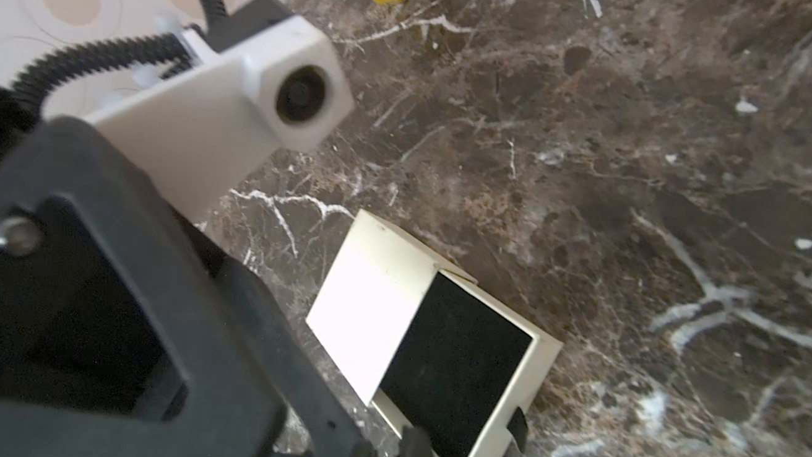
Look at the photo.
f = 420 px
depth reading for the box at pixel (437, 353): 207 mm
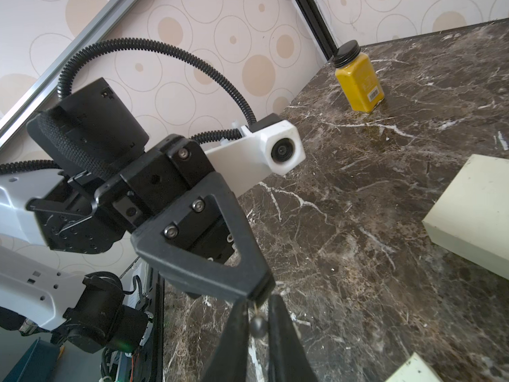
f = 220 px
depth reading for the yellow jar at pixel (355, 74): 352 mm
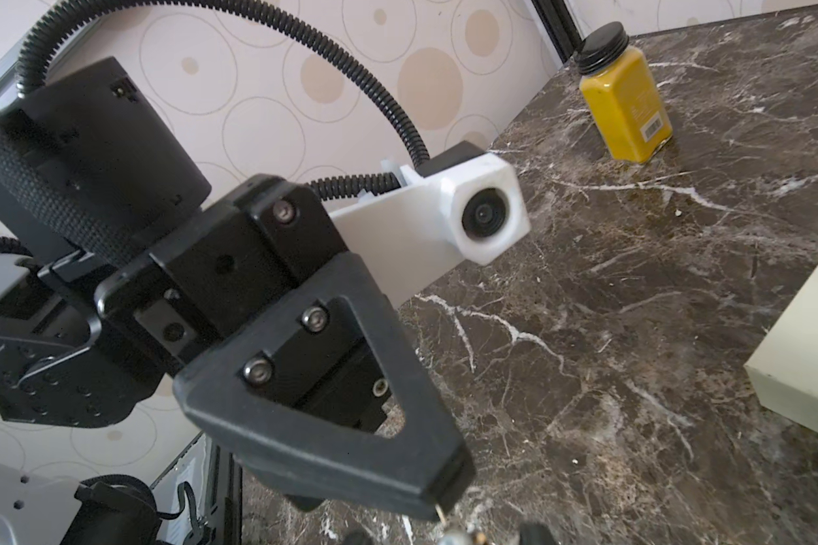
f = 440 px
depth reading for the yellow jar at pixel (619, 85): 355 mm
